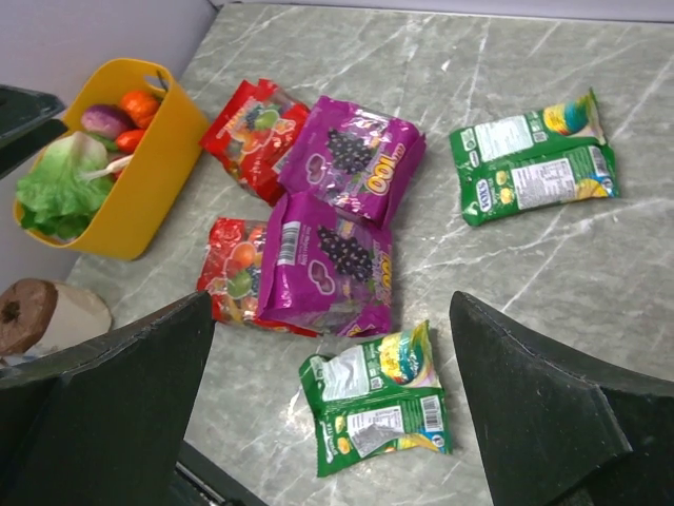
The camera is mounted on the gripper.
Prompt: I'd like the distance from the camera to pixel (129, 382). [cm] Reply in plain English.
Response: Along the camera's viewing axis, pixel (129, 382) is 9.2 cm out.

Prompt: how far is it the brown-topped roll at (37, 316) to pixel (67, 291)
[cm] Reply in plain English.
Response: Measured point to point, the brown-topped roll at (37, 316) and pixel (67, 291) are 6.1 cm apart.

Prompt: Please identify which of pixel (618, 489) and pixel (281, 462) is nearest the camera. Reply in plain English.
Response: Measured from the camera, the closer of pixel (618, 489) and pixel (281, 462) is pixel (618, 489).

Prompt: Find the depth of the brown-topped roll at (37, 316). [cm] Reply in plain English.
Response: Relative to the camera, the brown-topped roll at (37, 316) sits at a depth of 55.8 cm.

Prompt: From the camera's point of view, is pixel (77, 459) more than 5 cm away?
Response: Yes

